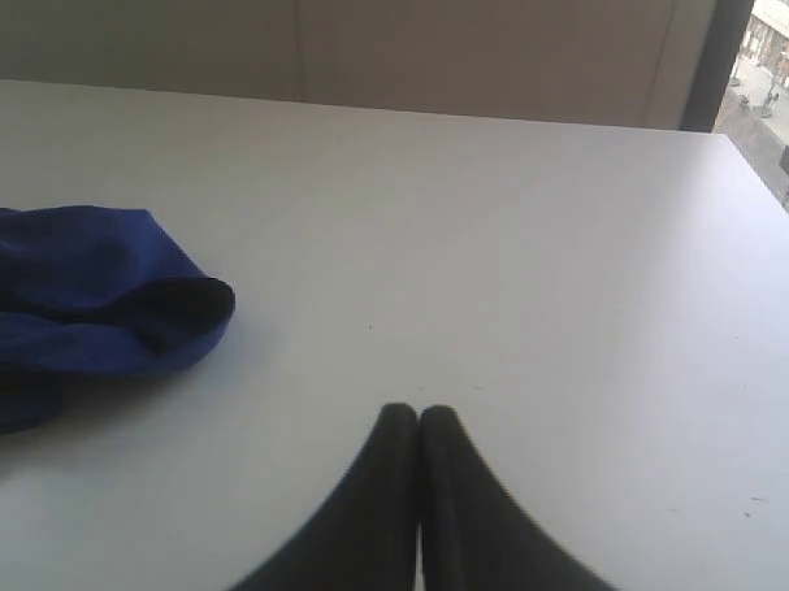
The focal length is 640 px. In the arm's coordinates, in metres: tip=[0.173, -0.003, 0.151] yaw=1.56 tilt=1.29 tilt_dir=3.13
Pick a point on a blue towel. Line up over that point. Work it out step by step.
Blue towel: at (102, 298)
Spot straight below the gripper: below the image
Error right in the image ≈ -0.182 m
Error up in the image ≈ 0.229 m
Image right, in the arm's axes = (cos(yaw), sin(yaw)) = (cos(1.56), sin(1.56)) = (0.011, 1.000)
Image up, in the arm's axes = (-sin(yaw), cos(yaw)) = (-1.000, 0.011)
Move = error right · image right + error up · image up = -0.182 · (0.011, 1.000) + 0.229 · (-1.000, 0.011) = (-0.231, -0.179) m
New position = tip + move = (0.173, -0.003) + (-0.231, -0.179) = (-0.058, -0.182) m
Distance to move = √((-0.231)² + (-0.179)²) = 0.292 m
Already lined up (within 0.02 m)? 0.292 ≥ 0.02, so no
